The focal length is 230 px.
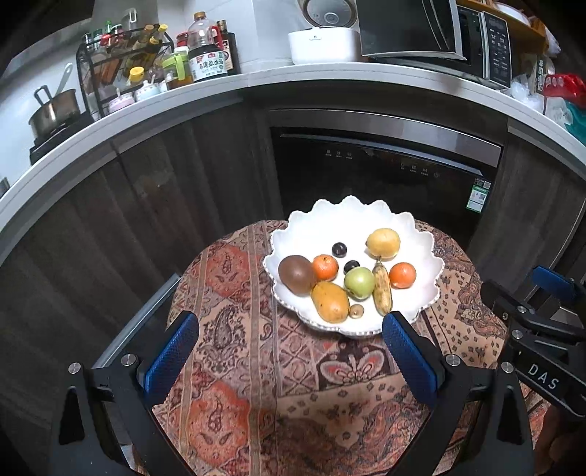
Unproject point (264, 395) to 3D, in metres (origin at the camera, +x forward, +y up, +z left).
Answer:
(0.250, -0.193, 0.034)

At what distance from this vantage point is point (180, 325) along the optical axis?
0.090 metres

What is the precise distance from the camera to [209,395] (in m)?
0.250

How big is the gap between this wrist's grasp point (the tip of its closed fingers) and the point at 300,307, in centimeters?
19.3

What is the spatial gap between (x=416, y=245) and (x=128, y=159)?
1.791 feet

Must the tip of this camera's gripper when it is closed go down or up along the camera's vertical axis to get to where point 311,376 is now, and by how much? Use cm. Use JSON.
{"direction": "down", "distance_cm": 13.6}

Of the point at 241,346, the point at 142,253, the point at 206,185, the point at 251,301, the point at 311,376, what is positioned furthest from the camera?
the point at 206,185

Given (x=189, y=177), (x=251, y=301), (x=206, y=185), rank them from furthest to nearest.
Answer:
(x=206, y=185), (x=189, y=177), (x=251, y=301)

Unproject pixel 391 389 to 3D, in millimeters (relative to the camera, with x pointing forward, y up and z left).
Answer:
(235, -186, -134)

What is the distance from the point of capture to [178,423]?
21.3cm

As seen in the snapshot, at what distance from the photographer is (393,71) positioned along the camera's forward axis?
296 millimetres

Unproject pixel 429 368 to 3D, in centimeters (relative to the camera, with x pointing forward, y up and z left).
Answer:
(6.2, -4.4, -5.1)

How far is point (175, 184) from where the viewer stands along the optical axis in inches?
16.88

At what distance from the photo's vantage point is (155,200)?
39.6 cm

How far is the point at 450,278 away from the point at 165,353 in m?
0.438

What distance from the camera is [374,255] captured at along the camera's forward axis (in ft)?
1.243

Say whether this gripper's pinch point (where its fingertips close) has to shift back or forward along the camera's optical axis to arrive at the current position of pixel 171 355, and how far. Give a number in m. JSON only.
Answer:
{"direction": "back", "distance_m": 0.054}

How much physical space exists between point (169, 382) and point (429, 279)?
350 millimetres

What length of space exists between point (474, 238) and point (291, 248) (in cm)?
48.3

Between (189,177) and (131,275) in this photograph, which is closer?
(131,275)

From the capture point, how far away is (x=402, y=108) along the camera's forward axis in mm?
363

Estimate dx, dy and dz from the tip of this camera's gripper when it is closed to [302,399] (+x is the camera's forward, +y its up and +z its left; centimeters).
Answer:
(11.2, -15.9, -1.6)

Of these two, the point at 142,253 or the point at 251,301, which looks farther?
the point at 142,253

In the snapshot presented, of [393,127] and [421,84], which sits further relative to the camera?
[393,127]

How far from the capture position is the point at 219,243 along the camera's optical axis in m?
0.486

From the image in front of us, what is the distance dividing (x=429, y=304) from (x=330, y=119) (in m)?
0.445

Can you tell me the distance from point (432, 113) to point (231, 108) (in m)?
0.474
